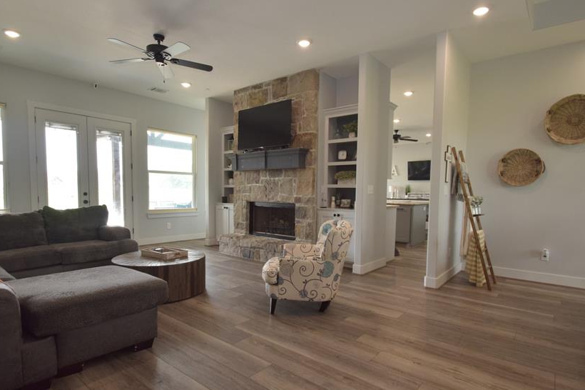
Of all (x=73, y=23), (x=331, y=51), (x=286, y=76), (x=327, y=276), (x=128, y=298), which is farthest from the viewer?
(x=286, y=76)

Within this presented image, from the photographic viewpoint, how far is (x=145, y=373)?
192cm

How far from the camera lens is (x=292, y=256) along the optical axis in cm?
320

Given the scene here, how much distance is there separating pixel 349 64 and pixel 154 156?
4401mm

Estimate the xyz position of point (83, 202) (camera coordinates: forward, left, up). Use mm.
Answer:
(5600, 3755, -146)

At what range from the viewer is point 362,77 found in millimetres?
4365

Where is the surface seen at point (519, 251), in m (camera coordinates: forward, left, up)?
(4.29, -3.09, -0.78)

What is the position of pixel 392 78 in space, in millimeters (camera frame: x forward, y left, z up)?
(5450, -1695, 1950)

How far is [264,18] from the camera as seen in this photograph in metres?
3.43

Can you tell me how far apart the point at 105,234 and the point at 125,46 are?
7.76 ft

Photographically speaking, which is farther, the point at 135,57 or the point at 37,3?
the point at 135,57

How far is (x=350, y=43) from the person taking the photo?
4043 mm

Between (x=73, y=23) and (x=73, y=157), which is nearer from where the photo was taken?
(x=73, y=23)

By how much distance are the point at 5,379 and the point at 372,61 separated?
15.7ft

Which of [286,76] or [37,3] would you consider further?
[286,76]

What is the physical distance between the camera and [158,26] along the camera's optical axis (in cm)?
365

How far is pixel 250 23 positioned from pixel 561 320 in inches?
168

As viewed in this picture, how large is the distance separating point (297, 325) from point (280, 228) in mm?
2941

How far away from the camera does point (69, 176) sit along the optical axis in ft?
17.9

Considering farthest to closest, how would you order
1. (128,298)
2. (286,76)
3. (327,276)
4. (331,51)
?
(286,76) > (331,51) > (327,276) > (128,298)

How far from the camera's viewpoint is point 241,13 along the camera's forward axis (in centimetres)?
335

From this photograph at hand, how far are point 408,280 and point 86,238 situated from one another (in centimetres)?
430

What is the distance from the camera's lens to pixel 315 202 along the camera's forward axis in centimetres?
494
